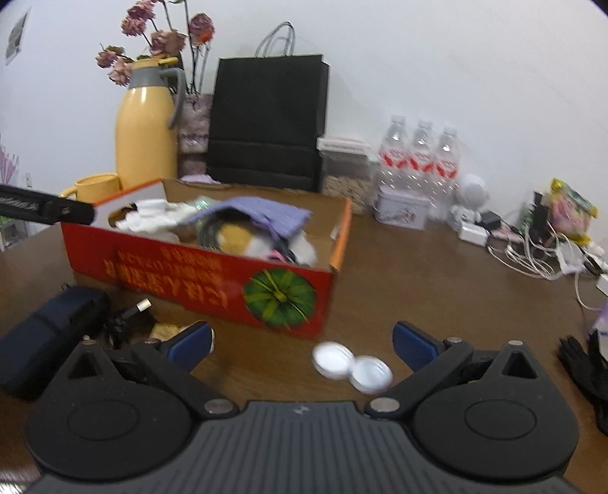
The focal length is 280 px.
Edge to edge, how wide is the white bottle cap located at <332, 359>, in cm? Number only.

3.0

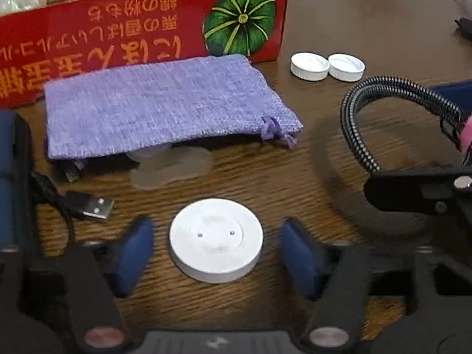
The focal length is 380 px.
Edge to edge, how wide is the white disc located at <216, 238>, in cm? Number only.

4.0

